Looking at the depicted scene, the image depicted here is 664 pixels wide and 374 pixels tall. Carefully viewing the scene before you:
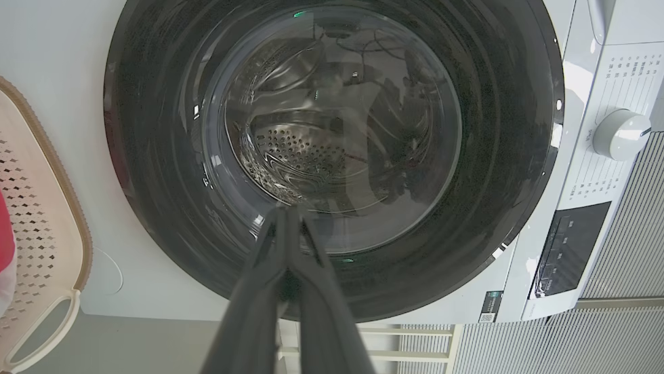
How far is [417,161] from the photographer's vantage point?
0.40 m

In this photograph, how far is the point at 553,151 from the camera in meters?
0.33

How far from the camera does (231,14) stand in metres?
0.28

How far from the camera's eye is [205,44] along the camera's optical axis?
29.8 centimetres

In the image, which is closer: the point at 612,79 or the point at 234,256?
the point at 612,79

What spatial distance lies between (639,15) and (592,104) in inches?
3.27

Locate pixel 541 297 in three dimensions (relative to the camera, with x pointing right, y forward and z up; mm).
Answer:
(273, 471, -144)

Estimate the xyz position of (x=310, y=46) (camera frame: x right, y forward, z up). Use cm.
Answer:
(-2.3, 34.2, 14.9)

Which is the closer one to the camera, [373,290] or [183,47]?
[183,47]

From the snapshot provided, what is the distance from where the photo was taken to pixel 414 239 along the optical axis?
1.342 ft

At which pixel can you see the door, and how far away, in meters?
[161,125], 0.328 meters

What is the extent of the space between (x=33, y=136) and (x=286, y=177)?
29.3cm

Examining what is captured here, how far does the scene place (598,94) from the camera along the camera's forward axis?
328 millimetres

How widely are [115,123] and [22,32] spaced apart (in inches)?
5.93

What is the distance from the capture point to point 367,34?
330mm

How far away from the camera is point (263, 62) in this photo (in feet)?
1.14

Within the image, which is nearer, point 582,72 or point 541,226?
point 582,72

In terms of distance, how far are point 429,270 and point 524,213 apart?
0.389ft
